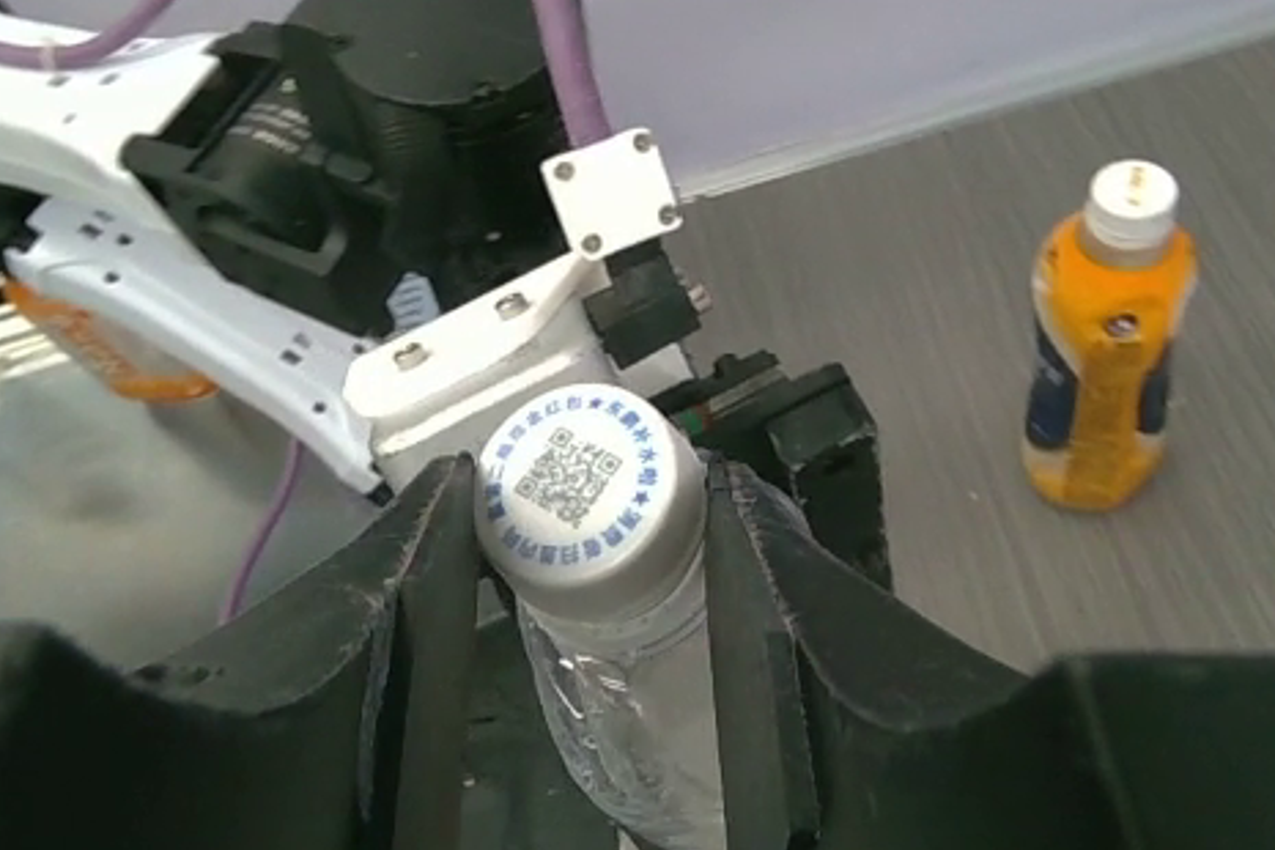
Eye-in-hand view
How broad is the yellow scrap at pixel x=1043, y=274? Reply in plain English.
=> No yellow scrap in view, so I can't say.
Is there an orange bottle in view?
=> Yes
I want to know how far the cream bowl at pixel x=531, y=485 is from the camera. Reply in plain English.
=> I don't see the cream bowl anywhere in the frame.
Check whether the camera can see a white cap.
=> Yes
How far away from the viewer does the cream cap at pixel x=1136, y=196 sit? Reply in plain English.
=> Roughly 0.394 m.
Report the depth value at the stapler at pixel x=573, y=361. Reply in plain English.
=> I can't spot any stapler.
